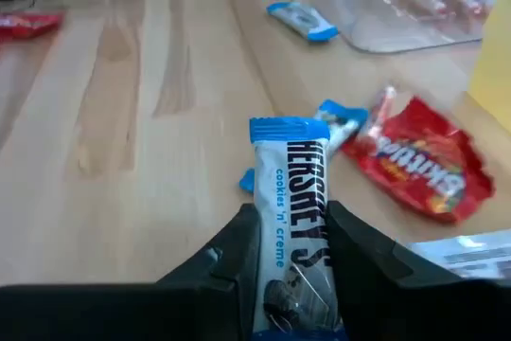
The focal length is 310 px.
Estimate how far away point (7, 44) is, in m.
0.300
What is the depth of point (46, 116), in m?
0.223
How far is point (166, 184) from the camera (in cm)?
17.9
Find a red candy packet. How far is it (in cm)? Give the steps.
Pixel: (412, 151)
Edge pixels: (374, 122), (480, 202)
Span in the image = √((480 - 374)² + (202 - 122)²) = 133 px
Actual span ≈ 7.4 cm
Depth = focal length · actual span / span in the image = 310 · 7.4 / 133 = 17.2 cm
